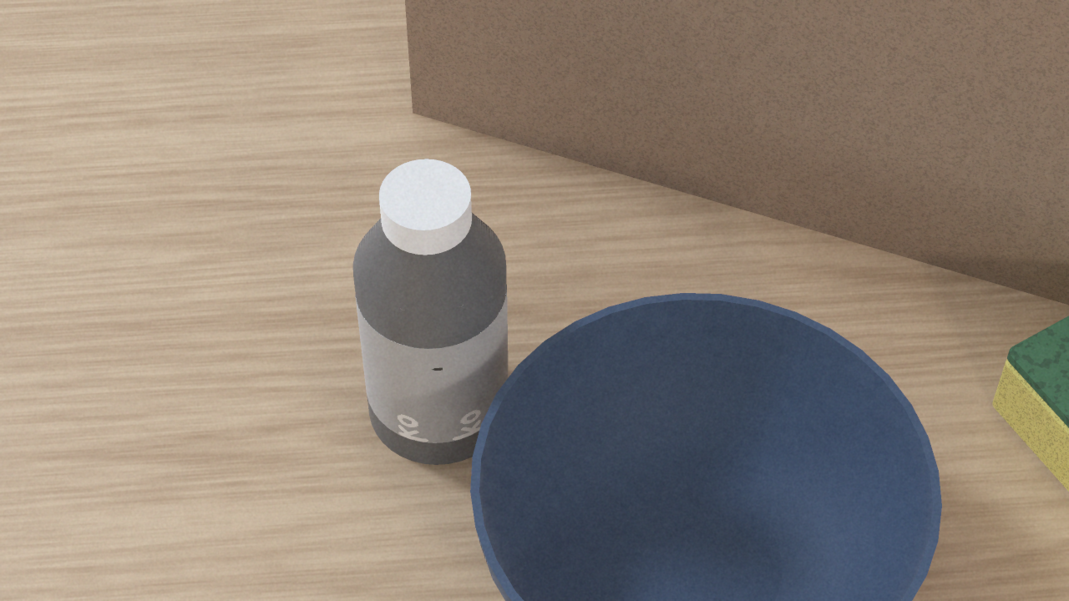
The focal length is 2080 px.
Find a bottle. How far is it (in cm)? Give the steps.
Pixel: (431, 315)
Edge pixels: (357, 313), (506, 310)
Size in pixels = sqrt((506 - 357)**2 + (313 - 310)**2) = 149 px
Physical size ~ 5.1 cm
Distance = focal length * physical size / size in pixels = 2080 * 5.1 / 149 = 71.2 cm
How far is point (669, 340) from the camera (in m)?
0.746
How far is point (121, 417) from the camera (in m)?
0.776
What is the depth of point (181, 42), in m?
0.889
